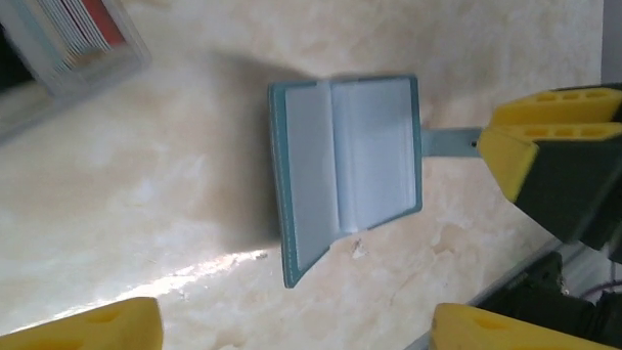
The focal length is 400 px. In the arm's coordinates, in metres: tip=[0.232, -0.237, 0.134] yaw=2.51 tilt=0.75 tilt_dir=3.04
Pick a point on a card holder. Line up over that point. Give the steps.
Card holder: pixel (345, 134)
Spot straight below the gripper: (133, 222)
Offset right in the picture ≈ 0.127 m
Offset up in the picture ≈ 0.042 m
Picture right, in the arm's axes = (cos(yaw), sin(yaw)) = (cos(2.51), sin(2.51)) = (-0.807, 0.590)
Picture up, in the arm's axes = (-sin(yaw), cos(yaw)) = (-0.590, -0.807)
Move = offset right × picture right + offset up × picture up = 0.127 × (-0.807, 0.590) + 0.042 × (-0.590, -0.807) = (-0.127, 0.041) m
Goal = tip + move = (0.232, -0.237) + (-0.127, 0.041) = (0.105, -0.196) m
Length of the move = √((-0.127)² + 0.041²) = 0.133 m
Already lined up (within 0.02 m)? 0.133 ≥ 0.02, so no
